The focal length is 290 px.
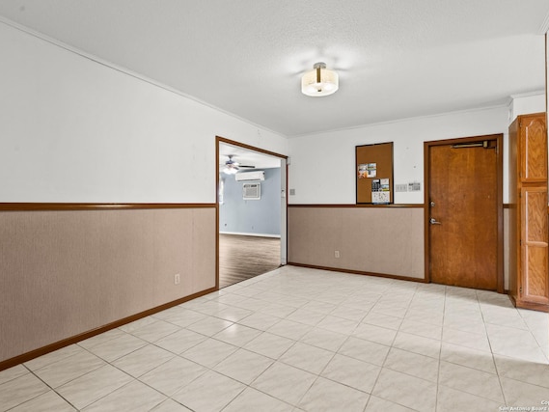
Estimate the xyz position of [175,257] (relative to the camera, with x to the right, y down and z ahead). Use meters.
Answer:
(-1.16, 0.60, 3.34)

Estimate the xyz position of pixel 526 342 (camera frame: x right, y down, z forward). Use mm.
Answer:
(2156, 1165, 2466)

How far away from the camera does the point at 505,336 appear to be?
258 centimetres

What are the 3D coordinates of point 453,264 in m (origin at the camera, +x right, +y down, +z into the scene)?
(2.64, 0.87, 4.23)

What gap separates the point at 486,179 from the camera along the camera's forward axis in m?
4.02

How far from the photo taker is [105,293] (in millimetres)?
2662

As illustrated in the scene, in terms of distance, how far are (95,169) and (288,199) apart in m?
3.61

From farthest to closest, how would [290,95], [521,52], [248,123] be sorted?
[248,123], [290,95], [521,52]

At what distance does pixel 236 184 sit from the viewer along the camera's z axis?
11.1m

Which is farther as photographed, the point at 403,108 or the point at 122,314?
the point at 403,108

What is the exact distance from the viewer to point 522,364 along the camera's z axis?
83.3 inches

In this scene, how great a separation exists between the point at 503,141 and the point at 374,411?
3905 mm

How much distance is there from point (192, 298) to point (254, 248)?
4169 mm

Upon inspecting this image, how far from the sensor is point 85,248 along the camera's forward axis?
2.53m

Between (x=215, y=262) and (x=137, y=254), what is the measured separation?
3.90 ft

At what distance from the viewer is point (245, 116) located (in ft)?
14.4

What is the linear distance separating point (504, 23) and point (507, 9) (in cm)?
19

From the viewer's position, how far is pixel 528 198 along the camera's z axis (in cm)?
325

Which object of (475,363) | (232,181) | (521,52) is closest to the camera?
(475,363)

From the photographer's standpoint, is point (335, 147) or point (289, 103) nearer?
point (289, 103)

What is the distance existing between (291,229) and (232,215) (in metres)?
5.99

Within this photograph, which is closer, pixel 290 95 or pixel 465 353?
pixel 465 353

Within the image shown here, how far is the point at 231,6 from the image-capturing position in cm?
197
